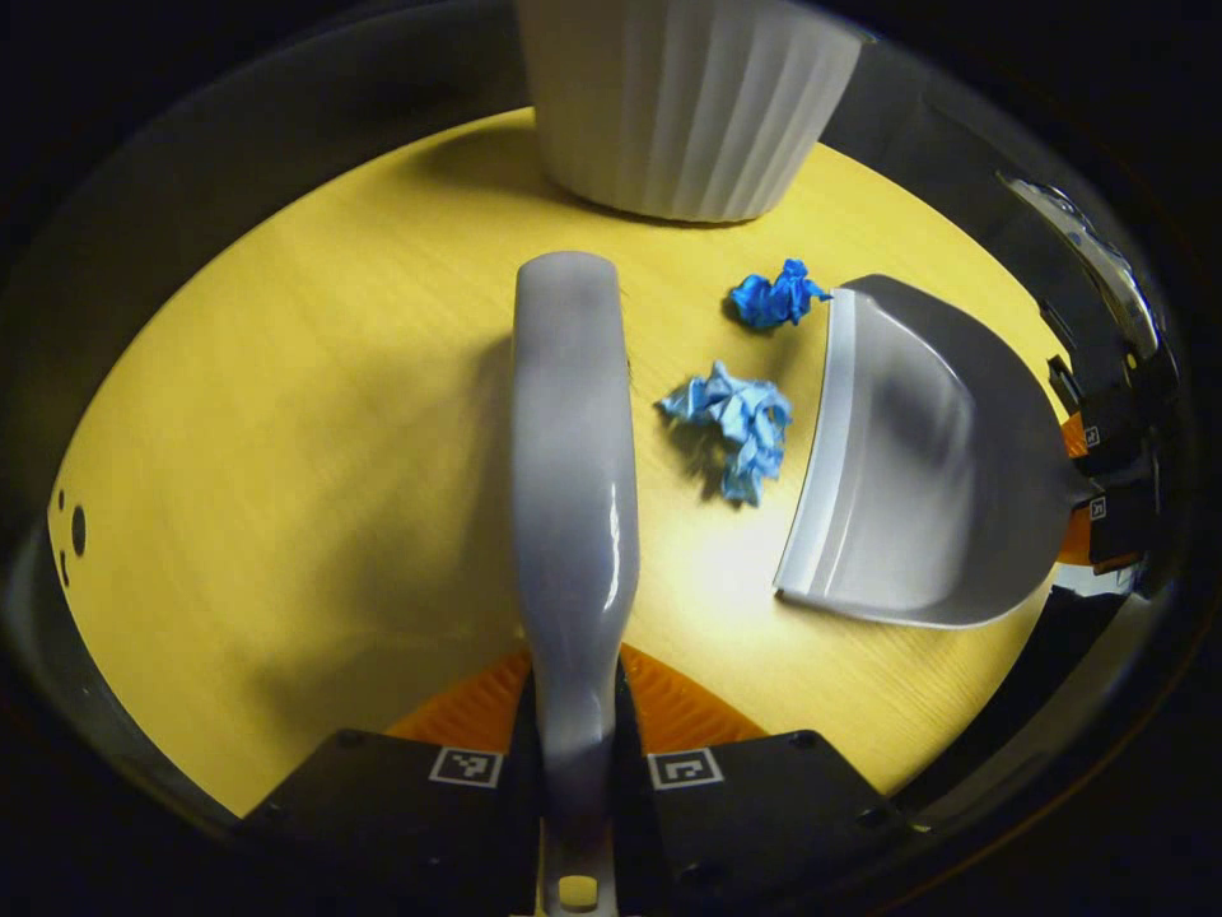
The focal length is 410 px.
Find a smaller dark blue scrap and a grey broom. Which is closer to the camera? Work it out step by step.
Smaller dark blue scrap: at (777, 296), depth ≈ 17.3 cm
Grey broom: at (572, 508), depth ≈ 10.9 cm
Depths: 10.9 < 17.3
Answer: grey broom
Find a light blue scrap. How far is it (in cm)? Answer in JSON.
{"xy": [735, 427], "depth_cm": 15.8}
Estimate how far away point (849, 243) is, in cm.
23.1
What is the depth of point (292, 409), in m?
0.176
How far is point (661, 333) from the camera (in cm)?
19.5
